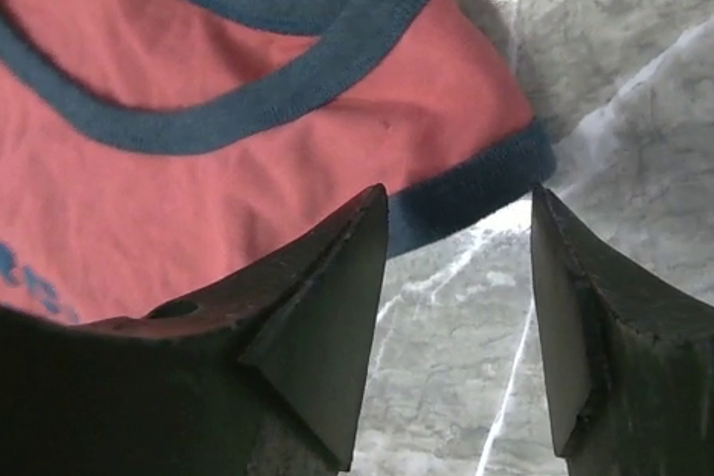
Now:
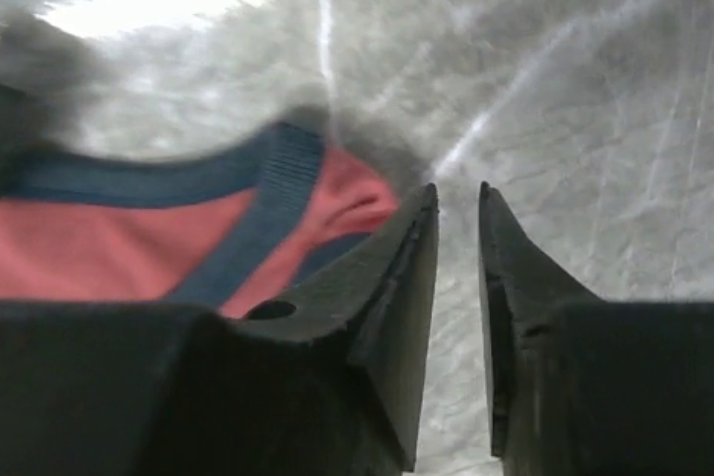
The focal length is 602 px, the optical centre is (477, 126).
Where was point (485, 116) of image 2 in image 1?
[697, 30]
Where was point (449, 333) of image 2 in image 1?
hidden
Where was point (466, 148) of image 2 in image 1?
[663, 68]
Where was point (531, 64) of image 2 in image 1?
out of view
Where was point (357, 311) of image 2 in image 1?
on the gripper
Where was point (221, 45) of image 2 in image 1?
out of view
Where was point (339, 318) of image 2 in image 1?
on the gripper
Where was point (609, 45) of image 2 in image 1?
out of view
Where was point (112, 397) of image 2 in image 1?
on the gripper
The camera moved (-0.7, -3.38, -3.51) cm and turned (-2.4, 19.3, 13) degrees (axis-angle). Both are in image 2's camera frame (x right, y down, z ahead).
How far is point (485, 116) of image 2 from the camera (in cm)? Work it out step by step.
Match in image 1: (697, 30)
Lens distortion: small
Without the rotation = (697, 30) rotated by (2.4, -19.3, -13) degrees = (459, -13)
Disparity in y = -13 - 116 = -129 px
Pixels from centre = -13 - 126 = -139 px
Depth = (focal length × move down - pixels from centre × move ahead) / disparity = (602 × (-3.38) - (-139) × (-3.51)) / (-129) = (-2034.76 - 487.89) / (-129) = -2522.65 / (-129) = 19.6 cm
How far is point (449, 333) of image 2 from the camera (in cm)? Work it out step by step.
Match in image 1: hidden, so can't triangulate
Depth by eye ≈ 22.0 cm
